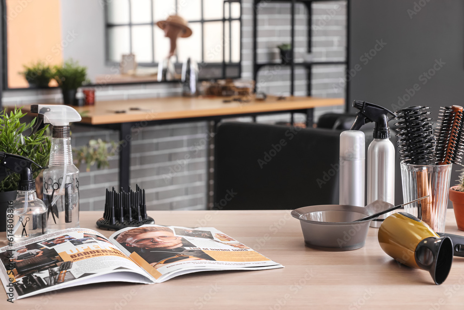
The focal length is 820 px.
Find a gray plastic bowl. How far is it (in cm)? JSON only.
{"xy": [333, 227], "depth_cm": 141.5}
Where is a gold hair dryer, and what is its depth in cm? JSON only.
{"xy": [416, 245], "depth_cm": 131.4}
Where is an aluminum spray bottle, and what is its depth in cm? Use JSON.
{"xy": [378, 156], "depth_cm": 153.2}
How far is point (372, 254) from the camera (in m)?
1.413
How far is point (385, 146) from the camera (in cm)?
153.1
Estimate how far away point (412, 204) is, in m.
1.492
